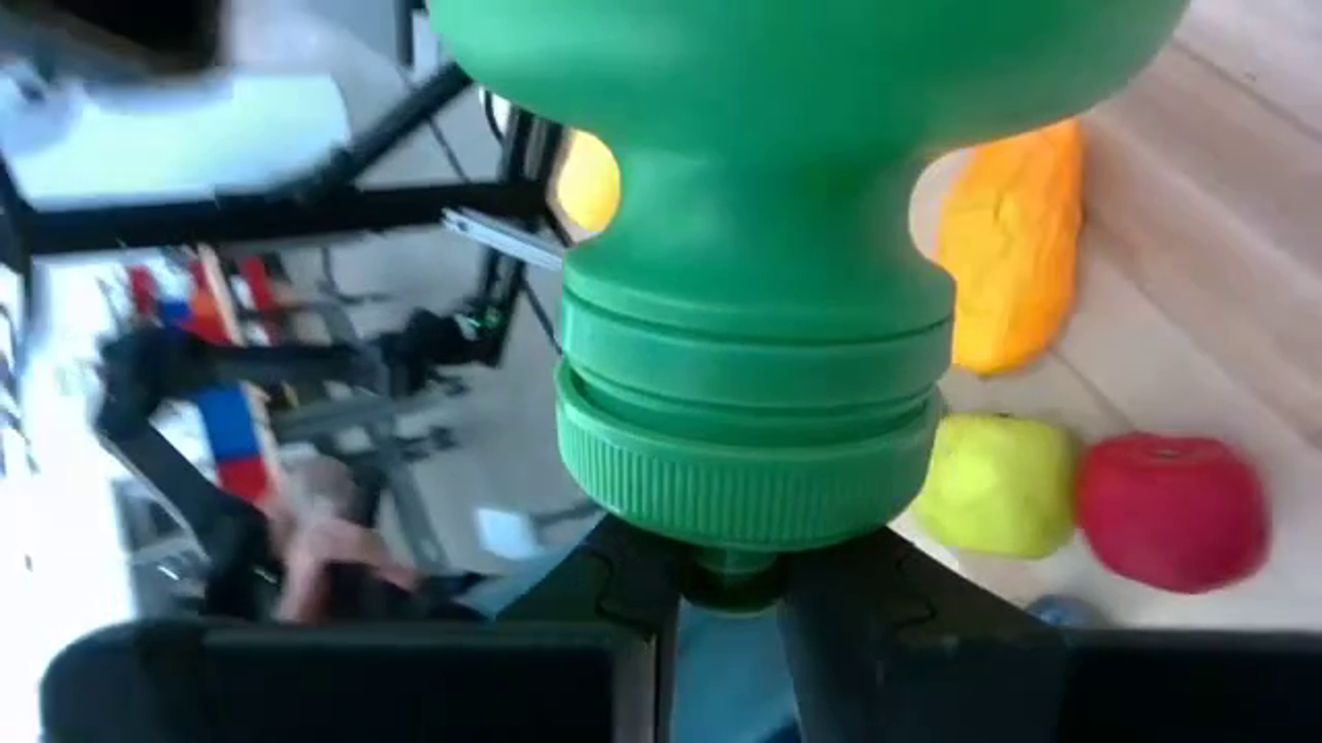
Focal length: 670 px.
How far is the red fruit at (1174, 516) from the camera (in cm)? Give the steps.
Real size ≈ 5.9 cm
Opposite edges: (1174, 438), (1174, 591)
Size in the image = 591 - 438 = 153 px
Distance = focal length × real size / size in the image = 670 × 5.9 / 153 = 25.8 cm
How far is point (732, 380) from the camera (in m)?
0.070
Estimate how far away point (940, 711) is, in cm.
5.1
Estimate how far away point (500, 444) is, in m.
3.002
